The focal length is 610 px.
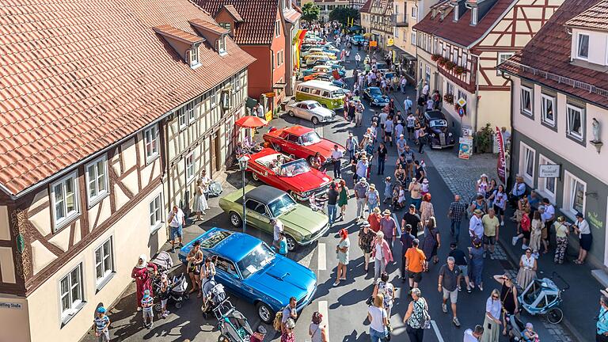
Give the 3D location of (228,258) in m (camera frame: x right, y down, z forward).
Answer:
(-2.03, 2.35, 16.41)

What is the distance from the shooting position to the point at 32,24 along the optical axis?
15.7 meters

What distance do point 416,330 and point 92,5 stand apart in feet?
49.0

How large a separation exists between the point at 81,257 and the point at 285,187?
11171 millimetres

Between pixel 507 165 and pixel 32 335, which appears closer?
pixel 32 335

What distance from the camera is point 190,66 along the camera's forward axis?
79.6ft

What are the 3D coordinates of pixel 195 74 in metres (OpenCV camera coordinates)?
(-4.27, -3.83, 24.11)

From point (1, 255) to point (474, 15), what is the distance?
93.3 feet

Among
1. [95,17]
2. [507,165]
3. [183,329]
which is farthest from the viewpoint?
[507,165]

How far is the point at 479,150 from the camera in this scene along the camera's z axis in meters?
31.5

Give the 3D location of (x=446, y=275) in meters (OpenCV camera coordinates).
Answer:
(3.50, 2.55, 14.93)

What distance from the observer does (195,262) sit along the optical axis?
16672 millimetres

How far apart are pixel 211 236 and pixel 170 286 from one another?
2.33 meters

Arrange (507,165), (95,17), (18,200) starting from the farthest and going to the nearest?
(507,165) > (95,17) > (18,200)

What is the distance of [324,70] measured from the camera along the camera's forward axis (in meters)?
58.0

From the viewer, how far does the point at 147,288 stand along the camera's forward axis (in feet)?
51.2

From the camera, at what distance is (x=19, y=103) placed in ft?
43.3

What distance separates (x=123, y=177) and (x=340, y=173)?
1235cm

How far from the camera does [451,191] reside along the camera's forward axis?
84.1 feet

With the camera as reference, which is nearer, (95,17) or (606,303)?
(606,303)

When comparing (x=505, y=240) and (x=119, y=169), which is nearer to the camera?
(x=119, y=169)

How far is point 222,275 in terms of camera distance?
16438 mm

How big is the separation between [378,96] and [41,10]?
30493 millimetres
